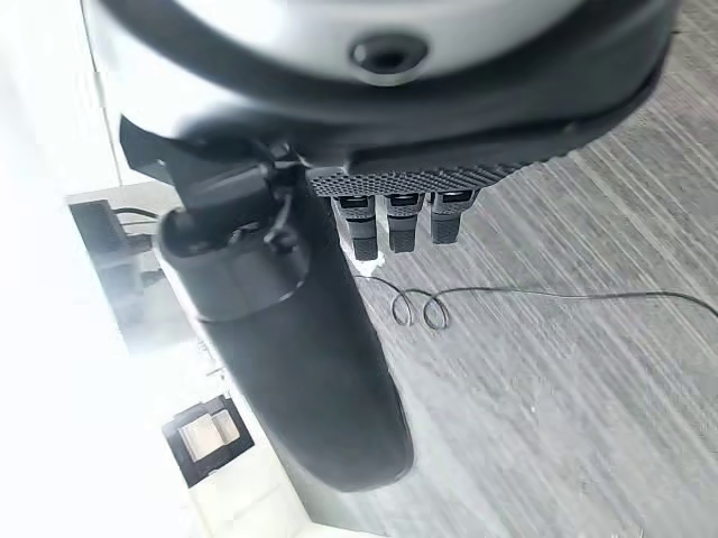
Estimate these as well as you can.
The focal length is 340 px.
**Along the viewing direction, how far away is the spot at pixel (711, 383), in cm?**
approximately 52.0cm

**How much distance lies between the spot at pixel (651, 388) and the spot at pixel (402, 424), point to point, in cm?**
approximately 72.8cm

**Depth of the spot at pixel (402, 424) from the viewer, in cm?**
approximately 8.3cm

